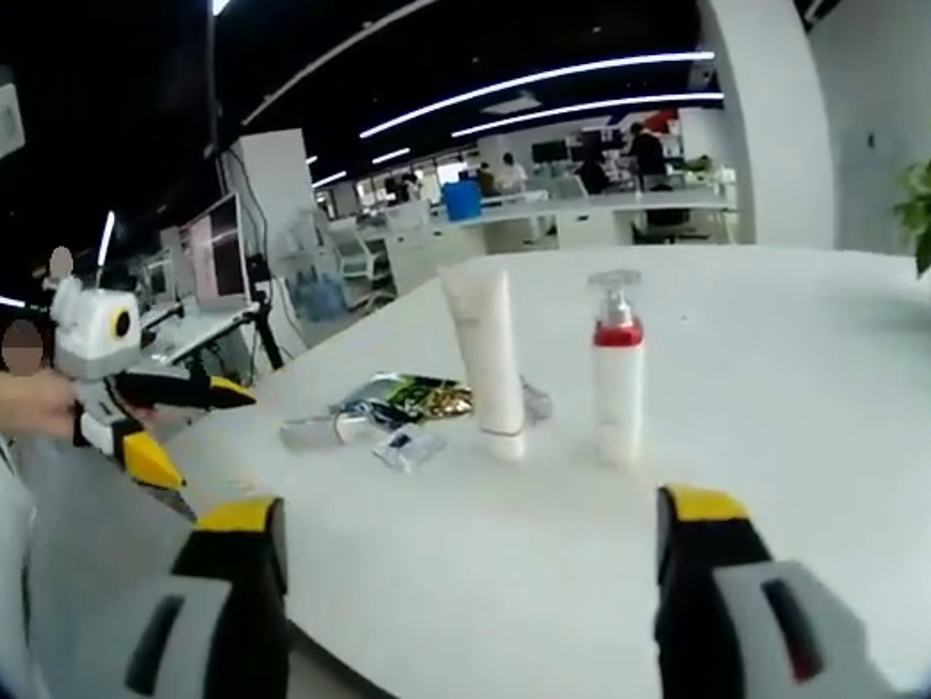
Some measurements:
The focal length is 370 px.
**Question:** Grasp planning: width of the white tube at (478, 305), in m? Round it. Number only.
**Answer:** 0.04

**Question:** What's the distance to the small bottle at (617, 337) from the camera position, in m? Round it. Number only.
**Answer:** 0.25

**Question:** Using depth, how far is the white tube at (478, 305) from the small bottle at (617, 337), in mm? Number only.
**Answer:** 109

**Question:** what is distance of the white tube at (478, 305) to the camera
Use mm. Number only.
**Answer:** 290

